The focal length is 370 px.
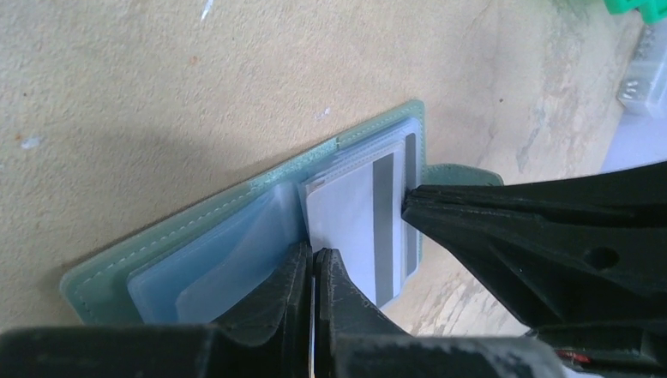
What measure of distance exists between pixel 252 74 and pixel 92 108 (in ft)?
0.154

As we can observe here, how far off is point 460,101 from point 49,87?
19.0 cm

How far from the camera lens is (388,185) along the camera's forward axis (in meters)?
0.172

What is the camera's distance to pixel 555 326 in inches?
6.11

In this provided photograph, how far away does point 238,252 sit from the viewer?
0.431 ft

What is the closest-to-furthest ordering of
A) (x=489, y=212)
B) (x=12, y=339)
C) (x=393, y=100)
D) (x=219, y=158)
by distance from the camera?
(x=12, y=339) < (x=219, y=158) < (x=489, y=212) < (x=393, y=100)

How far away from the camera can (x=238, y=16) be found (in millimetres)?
110

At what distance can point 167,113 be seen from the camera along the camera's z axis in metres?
0.105

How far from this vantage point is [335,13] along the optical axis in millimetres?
134

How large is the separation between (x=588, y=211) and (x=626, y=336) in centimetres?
4.6

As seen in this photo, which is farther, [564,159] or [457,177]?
[564,159]

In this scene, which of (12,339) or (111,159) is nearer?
(12,339)

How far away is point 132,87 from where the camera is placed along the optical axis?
0.097 m

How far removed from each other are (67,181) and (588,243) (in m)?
0.157

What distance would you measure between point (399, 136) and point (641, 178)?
90 mm

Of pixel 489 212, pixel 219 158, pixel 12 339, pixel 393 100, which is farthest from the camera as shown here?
pixel 393 100

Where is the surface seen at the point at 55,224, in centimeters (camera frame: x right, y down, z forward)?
(-7.1, 0.9, 9.4)

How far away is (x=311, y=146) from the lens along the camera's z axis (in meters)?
0.146

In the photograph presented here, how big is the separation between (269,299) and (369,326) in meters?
0.027

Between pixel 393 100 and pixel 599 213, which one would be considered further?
pixel 393 100

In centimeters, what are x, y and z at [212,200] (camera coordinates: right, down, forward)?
(-4.0, 0.4, 12.2)

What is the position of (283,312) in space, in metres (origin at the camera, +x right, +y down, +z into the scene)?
(-0.011, 0.027, 0.081)

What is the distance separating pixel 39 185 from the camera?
0.090 m
